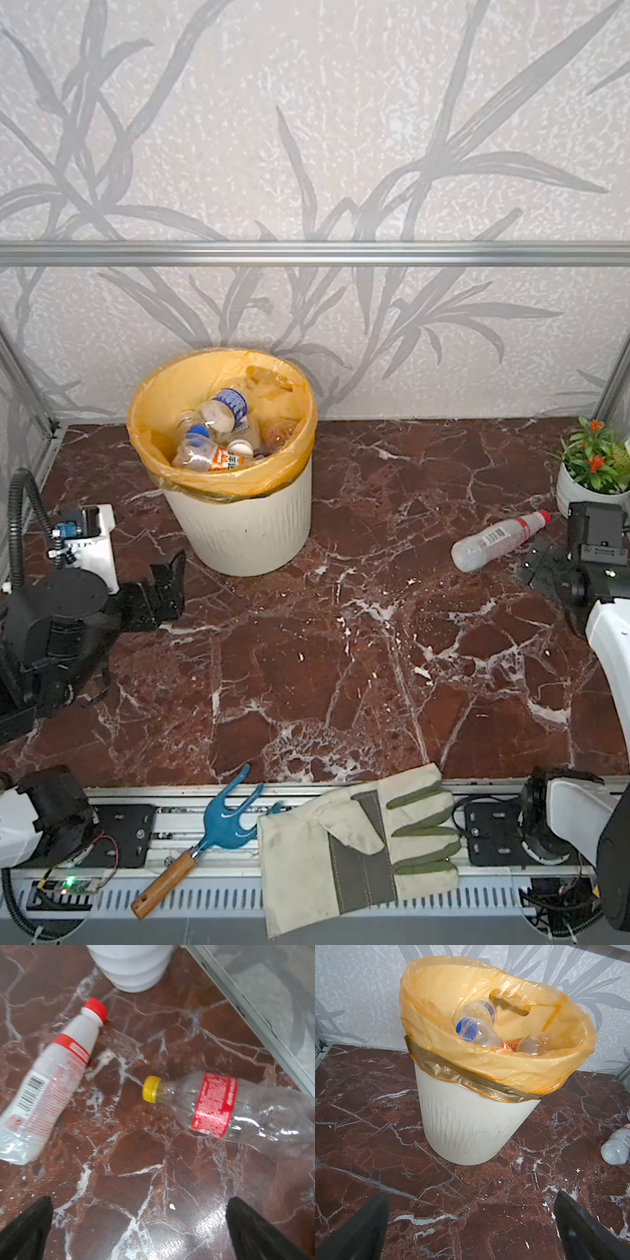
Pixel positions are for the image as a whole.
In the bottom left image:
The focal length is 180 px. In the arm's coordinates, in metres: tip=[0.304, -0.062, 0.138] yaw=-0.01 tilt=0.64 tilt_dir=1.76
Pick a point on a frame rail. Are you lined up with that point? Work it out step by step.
Frame rail: pixel (245, 1003)
Spot straight below the gripper: (153, 1165)
Gap right in the picture: about 0.126 m
Gap up in the picture: about 0.200 m
Picture right, in the arm's axes = (cos(yaw), sin(yaw)) = (cos(-0.01), sin(-0.01)) = (1.000, -0.010)
Picture up, in the arm's axes = (-sin(yaw), cos(yaw)) = (0.010, 1.000)
Move = gap right * picture right + gap up * picture up = 0.126 * (1.000, -0.010) + 0.200 * (0.010, 1.000) = (0.128, 0.199) m
New position = tip + move = (0.304, -0.062) + (0.128, 0.199) = (0.432, 0.137) m
Distance to move = sqrt(0.128^2 + 0.199^2) = 0.237 m
Lined up (within 0.02 m)? 0.237 >= 0.02, so no
